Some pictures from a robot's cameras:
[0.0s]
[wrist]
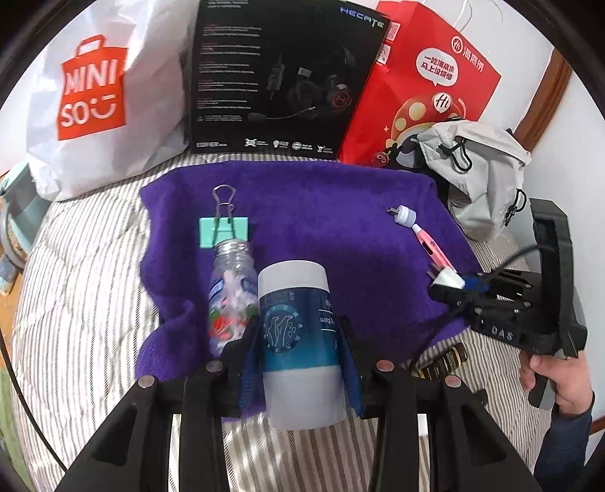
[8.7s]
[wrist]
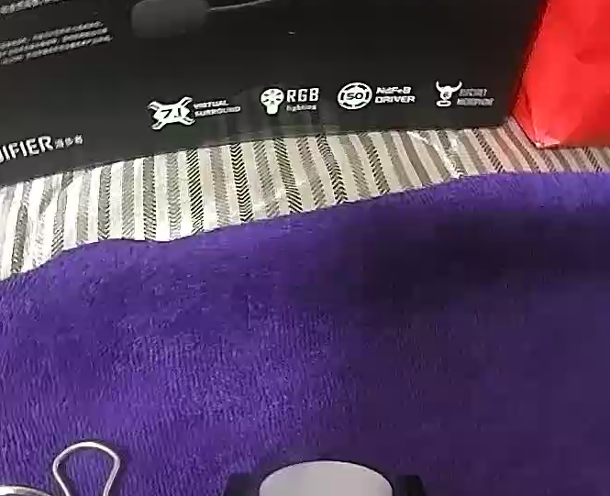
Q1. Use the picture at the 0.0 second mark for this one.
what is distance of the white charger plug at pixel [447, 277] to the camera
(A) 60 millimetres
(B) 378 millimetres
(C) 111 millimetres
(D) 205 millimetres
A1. (D)

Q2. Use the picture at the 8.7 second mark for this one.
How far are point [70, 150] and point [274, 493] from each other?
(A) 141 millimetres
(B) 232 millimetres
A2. (A)

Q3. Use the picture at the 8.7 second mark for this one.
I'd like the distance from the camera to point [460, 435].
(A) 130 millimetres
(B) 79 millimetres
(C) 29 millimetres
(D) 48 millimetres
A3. (A)

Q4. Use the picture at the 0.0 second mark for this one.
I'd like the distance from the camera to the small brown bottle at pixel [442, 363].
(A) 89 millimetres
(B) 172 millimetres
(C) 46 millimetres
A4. (B)

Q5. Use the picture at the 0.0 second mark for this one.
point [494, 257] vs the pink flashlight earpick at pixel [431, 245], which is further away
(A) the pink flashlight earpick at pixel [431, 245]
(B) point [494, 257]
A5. (B)

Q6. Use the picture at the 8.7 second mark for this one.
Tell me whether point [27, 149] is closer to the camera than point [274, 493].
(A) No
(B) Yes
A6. (A)

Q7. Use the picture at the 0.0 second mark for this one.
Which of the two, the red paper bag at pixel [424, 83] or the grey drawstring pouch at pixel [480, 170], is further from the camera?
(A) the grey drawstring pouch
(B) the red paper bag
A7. (A)

